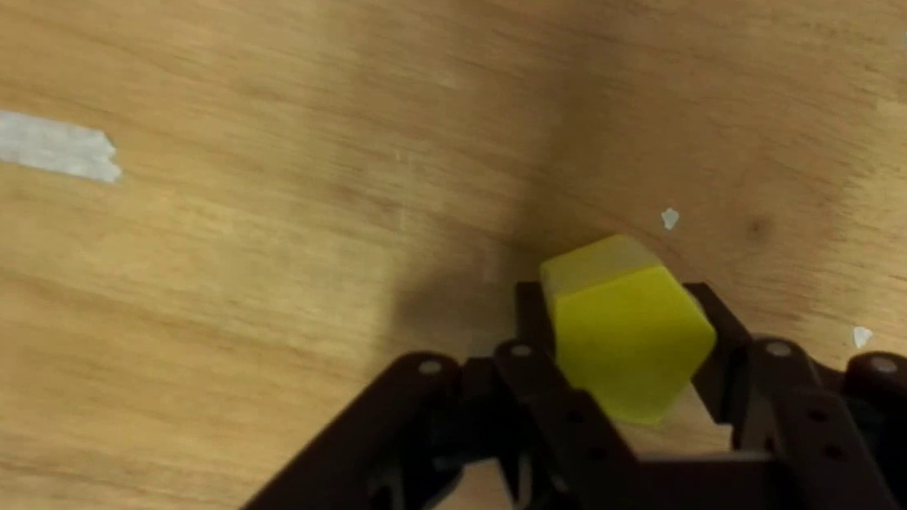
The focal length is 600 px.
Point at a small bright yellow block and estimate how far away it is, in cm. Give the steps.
Pixel: (634, 337)
Endpoints: (545, 261), (688, 384)
Size in the image = sqrt((688 - 545)^2 + (384 - 261)^2) = 189 px
Actual size ≈ 4.8 cm
Depth = focal length * actual size / size in the image = 600 * 4.8 / 189 = 15.2 cm
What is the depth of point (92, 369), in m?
0.17
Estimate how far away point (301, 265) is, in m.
0.17
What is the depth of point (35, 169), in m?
0.15
